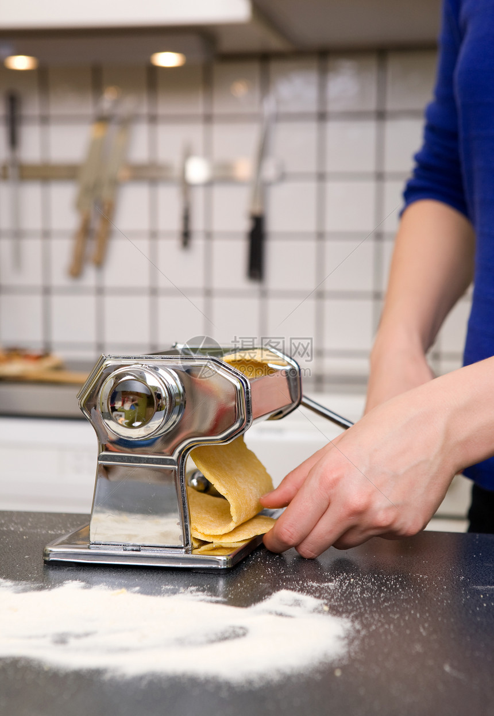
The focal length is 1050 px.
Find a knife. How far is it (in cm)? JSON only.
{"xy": [258, 197], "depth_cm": 182.7}
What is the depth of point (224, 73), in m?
1.832
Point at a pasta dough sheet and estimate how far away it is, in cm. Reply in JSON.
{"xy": [232, 479], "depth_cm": 74.2}
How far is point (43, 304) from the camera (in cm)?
195.4
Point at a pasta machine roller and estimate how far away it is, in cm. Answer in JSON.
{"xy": [162, 447], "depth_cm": 70.2}
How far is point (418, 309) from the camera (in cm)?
98.2
